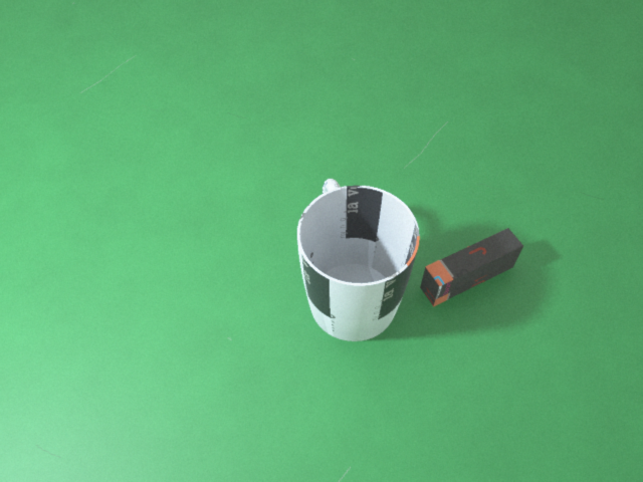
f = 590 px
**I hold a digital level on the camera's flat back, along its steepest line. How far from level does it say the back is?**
34°

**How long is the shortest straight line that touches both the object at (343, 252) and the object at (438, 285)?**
0.8in

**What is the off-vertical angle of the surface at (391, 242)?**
4°

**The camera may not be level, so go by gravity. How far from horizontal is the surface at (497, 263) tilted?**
89°

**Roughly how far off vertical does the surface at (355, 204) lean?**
2°

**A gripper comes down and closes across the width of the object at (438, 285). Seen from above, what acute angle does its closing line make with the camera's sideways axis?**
64°

